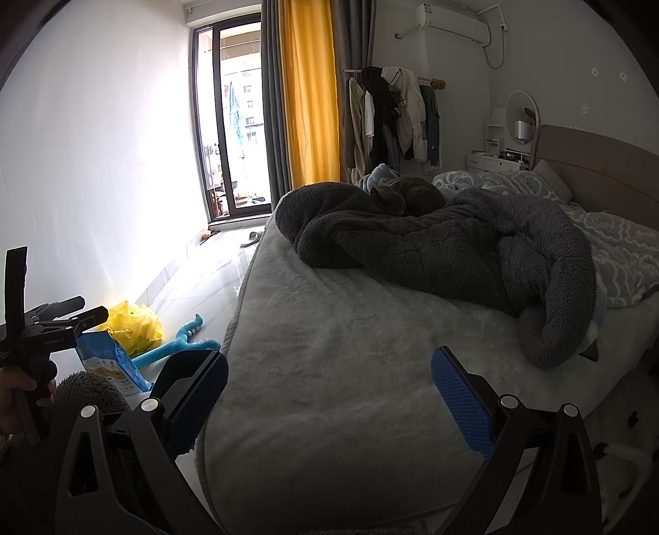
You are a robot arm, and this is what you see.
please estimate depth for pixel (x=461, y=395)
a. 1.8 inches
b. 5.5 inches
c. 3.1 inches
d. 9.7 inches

c

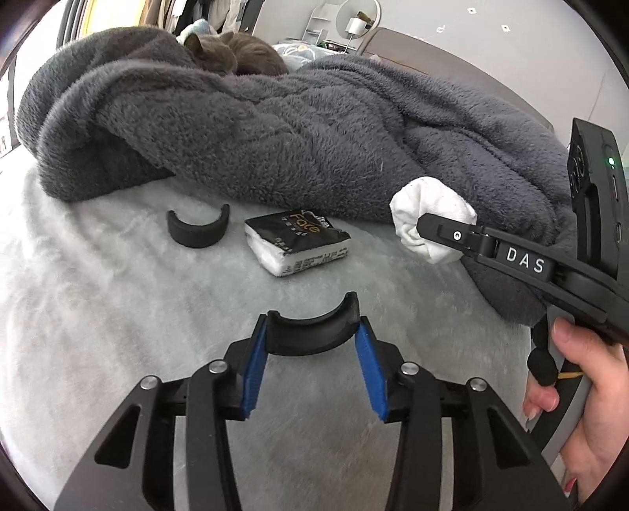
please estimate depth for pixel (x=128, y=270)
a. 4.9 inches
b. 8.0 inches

a

